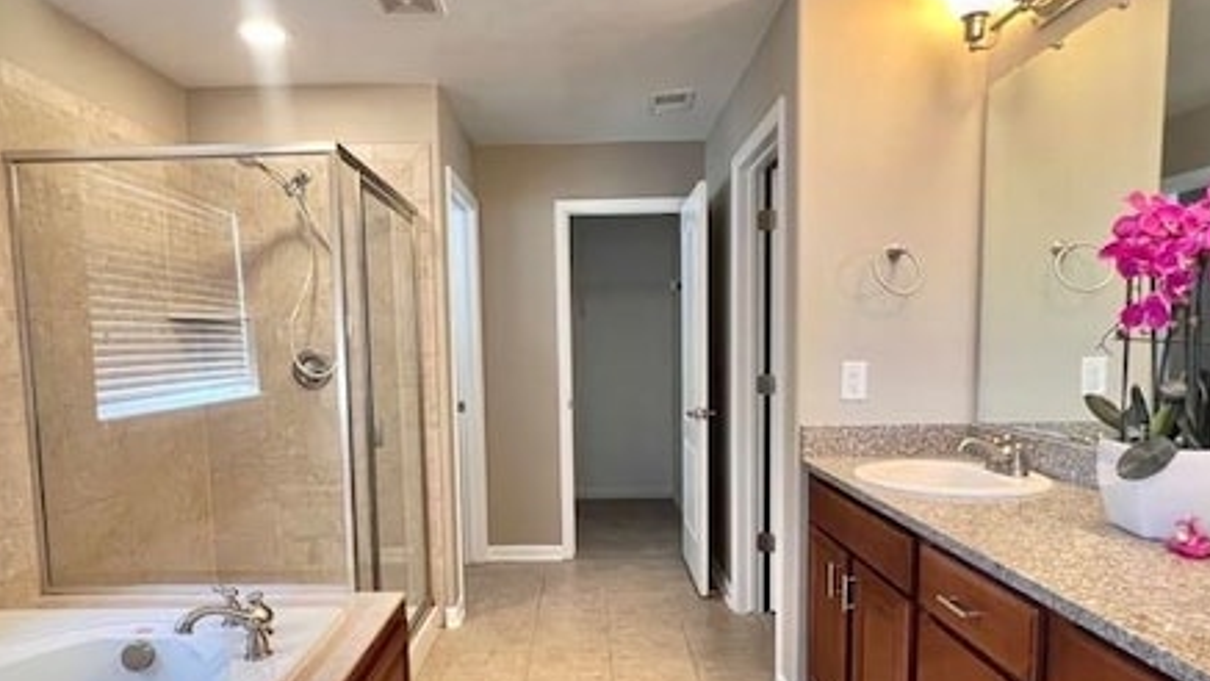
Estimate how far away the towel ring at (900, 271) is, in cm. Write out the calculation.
Edge pixels: (897, 243), (897, 298)
Real span ≈ 16.8 cm
Span in pixels = 298 − 243 = 55 px
Focal length ≈ 760 px
Depth = focal length × real span ÷ span in pixels = 760 × 16.8 ÷ 55 = 232.1 cm
